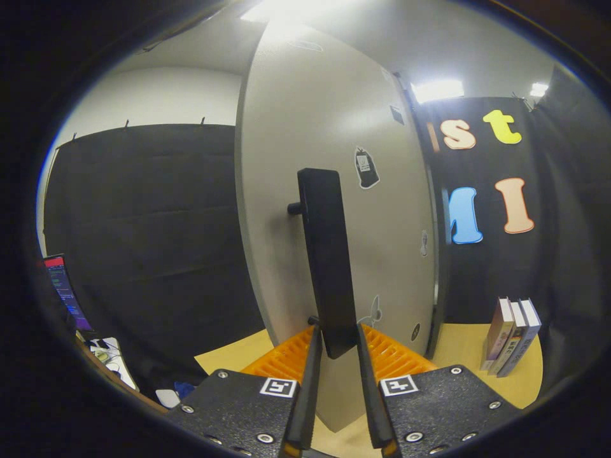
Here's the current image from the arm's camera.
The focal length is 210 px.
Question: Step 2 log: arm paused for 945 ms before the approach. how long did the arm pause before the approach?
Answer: The arm paused for 945 ms.

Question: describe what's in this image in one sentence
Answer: A gripper with orange and black fingers is at the black handle of a pale door, with dark curtains behind, cutout letters on the right and a few books standing on a yellowish surface.

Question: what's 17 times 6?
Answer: It's 102

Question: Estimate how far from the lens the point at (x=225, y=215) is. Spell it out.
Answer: forty-two inches

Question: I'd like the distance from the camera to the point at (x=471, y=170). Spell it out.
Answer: twenty-four inches

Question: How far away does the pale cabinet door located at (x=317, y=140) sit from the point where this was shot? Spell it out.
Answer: six inches

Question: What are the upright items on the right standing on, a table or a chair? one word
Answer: Table

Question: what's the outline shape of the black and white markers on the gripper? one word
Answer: Square

